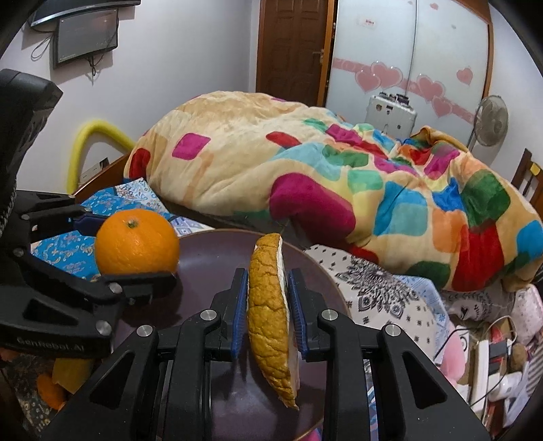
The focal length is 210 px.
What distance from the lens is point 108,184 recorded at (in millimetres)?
529

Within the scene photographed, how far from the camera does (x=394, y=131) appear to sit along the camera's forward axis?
1167 millimetres

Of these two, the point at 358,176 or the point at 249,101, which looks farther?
the point at 249,101

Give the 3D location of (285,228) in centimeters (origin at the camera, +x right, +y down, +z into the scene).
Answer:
(3.6, 0.6, 36.7)

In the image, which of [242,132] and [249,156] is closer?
[249,156]

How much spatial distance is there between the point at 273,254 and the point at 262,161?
350 millimetres

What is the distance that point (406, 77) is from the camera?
43.46 inches

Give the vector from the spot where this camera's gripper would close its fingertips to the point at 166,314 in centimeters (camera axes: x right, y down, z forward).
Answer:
(-8.2, 3.6, 1.7)

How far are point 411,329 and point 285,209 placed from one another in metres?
0.254

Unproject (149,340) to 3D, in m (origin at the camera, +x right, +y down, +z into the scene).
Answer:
(-0.041, 0.041, 0.058)

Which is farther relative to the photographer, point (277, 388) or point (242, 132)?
point (242, 132)

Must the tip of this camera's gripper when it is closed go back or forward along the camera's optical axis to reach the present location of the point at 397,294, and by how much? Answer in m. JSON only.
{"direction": "forward", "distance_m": 0.036}

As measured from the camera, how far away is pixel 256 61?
2007mm

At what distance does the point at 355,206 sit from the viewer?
34.9 centimetres

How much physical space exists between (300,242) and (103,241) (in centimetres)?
31.7

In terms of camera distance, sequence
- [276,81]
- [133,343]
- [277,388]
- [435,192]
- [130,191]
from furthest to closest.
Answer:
[276,81], [435,192], [130,191], [277,388], [133,343]

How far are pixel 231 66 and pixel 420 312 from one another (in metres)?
2.489

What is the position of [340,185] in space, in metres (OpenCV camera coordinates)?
(0.143, -0.076, 0.378)

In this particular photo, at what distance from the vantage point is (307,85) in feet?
6.546

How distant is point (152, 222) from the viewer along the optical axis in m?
0.129

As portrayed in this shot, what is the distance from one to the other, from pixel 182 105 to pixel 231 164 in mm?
393

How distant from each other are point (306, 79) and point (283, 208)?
2342 mm

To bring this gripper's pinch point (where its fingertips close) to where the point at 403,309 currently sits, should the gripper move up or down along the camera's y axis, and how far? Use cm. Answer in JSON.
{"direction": "down", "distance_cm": 4.2}

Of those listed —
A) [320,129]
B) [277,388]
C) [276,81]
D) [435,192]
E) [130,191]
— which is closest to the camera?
[277,388]

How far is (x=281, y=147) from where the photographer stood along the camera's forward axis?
468 mm

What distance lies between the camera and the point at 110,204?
0.845 feet

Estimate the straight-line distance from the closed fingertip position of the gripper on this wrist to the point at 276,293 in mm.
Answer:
35
